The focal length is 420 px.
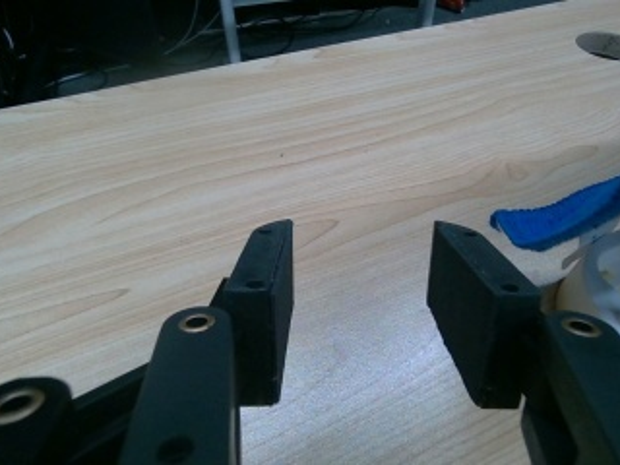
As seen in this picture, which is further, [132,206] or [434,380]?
[132,206]

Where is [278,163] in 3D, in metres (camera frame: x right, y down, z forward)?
(-0.018, -0.038, 0.234)

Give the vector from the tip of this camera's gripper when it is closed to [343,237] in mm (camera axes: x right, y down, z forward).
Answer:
(3, -5, 84)

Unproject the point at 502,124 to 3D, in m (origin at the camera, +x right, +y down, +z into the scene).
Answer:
(0.118, -0.066, 0.254)

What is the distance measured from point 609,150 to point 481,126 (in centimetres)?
7.2

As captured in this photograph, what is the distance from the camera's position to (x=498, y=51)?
31.8 centimetres

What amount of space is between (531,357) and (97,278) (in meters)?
0.174

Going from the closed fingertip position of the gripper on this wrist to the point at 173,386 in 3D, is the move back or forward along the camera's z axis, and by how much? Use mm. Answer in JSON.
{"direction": "back", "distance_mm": 58}

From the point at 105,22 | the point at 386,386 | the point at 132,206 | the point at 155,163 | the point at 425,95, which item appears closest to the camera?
the point at 386,386

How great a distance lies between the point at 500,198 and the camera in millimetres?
212

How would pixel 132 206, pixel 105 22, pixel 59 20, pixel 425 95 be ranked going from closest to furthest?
pixel 132 206 → pixel 425 95 → pixel 105 22 → pixel 59 20

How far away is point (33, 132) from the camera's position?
0.259 metres

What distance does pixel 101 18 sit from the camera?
4.320ft

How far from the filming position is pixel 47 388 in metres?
0.058

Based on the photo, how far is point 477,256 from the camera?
0.278 feet

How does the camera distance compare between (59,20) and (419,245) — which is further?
(59,20)

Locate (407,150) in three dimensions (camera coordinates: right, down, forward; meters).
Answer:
(0.056, -0.047, 0.240)

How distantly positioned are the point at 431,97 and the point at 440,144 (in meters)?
0.050

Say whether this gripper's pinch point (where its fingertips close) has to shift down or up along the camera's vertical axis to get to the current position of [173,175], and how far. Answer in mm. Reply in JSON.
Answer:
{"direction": "up", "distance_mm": 39}

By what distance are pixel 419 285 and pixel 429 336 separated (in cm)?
2.4

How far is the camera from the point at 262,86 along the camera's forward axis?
289 mm

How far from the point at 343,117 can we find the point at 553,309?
160 mm

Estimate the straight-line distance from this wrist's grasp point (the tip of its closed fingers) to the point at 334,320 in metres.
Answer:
0.062

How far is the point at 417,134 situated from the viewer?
249 mm

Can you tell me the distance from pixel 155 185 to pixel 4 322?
0.091m

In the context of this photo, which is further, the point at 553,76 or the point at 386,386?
the point at 553,76

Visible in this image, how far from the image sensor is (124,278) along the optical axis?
0.185 metres
